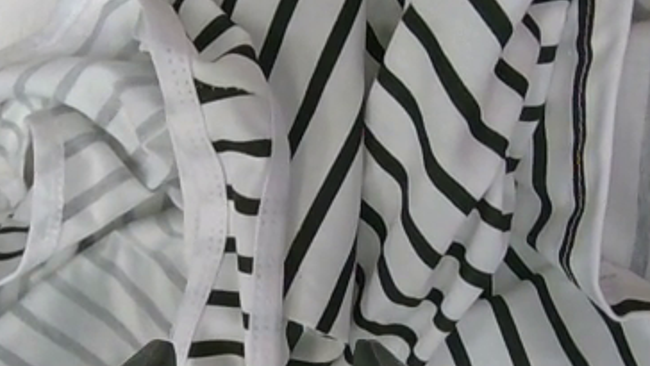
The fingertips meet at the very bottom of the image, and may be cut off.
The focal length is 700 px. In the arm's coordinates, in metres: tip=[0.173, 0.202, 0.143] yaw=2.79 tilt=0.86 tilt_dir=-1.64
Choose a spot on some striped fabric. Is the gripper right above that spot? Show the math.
Striped fabric: pixel (491, 150)
Going straight down, the gripper lands at: (341, 307)
Gap right in the image ≈ 0.045 m
Gap up in the image ≈ 0.048 m
Image right, in the arm's axes = (cos(yaw), sin(yaw)) = (cos(2.79), sin(2.79)) = (-0.939, 0.344)
Image up, in the arm's axes = (-sin(yaw), cos(yaw)) = (-0.344, -0.939)
Move = gap right · image right + gap up · image up = 0.045 · (-0.939, 0.344) + 0.048 · (-0.344, -0.939) = (-0.059, -0.030) m
Target = tip + move = (0.173, 0.202) + (-0.059, -0.030) = (0.114, 0.172) m
Distance to move = √((-0.059)² + (-0.030)²) = 0.066 m
Lined up (within 0.02 m)? 0.066 ≥ 0.02, so no
